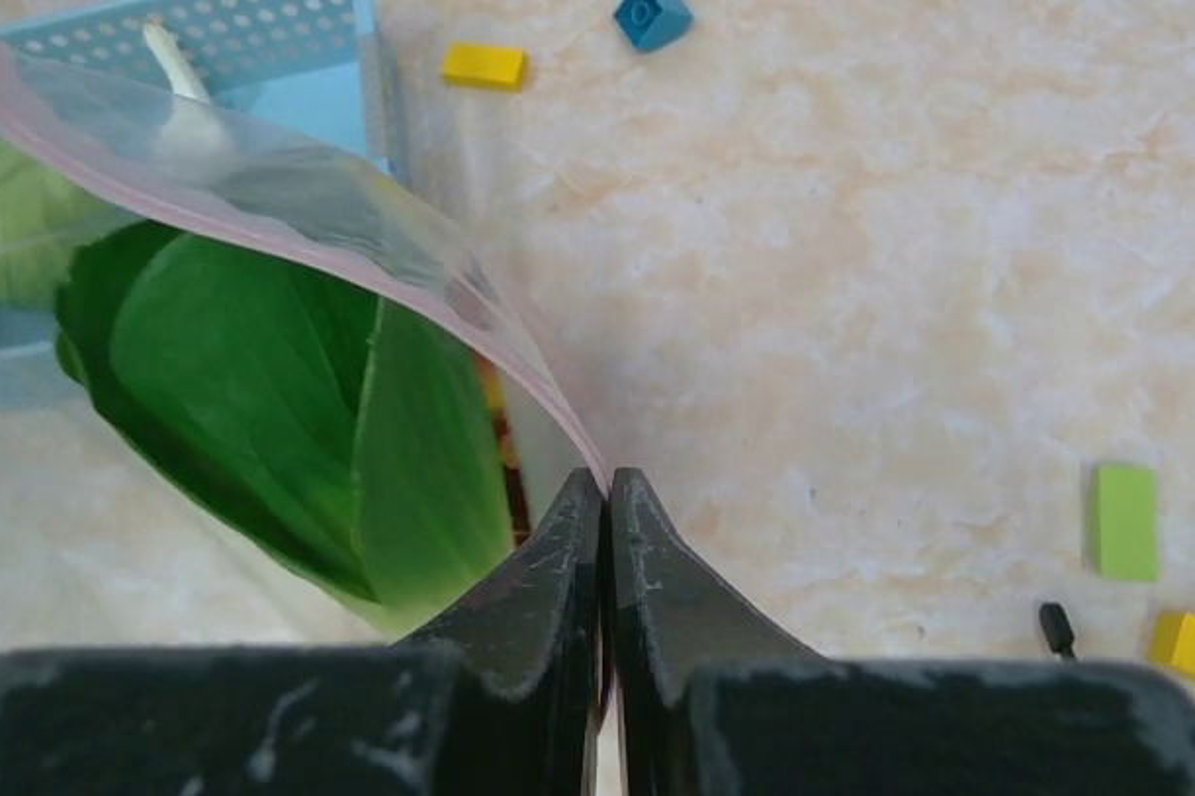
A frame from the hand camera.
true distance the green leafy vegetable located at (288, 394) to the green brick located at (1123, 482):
38.9 centimetres
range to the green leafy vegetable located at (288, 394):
18.4 centimetres
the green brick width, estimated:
2.9 centimetres
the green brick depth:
40.8 centimetres
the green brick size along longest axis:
5.5 centimetres
